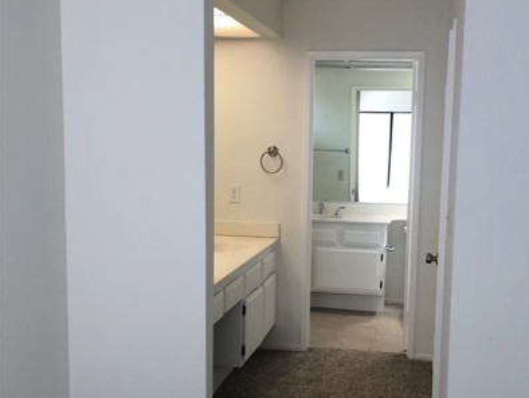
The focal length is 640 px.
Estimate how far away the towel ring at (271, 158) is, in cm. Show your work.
Opposite edges: (272, 145), (272, 175)
Real span ~ 20.3 cm
Span in the image = 175 - 145 = 30 px
Distance from the camera = focal length * real span / span in the image = 640 * 20.3 / 30 = 433.1 cm
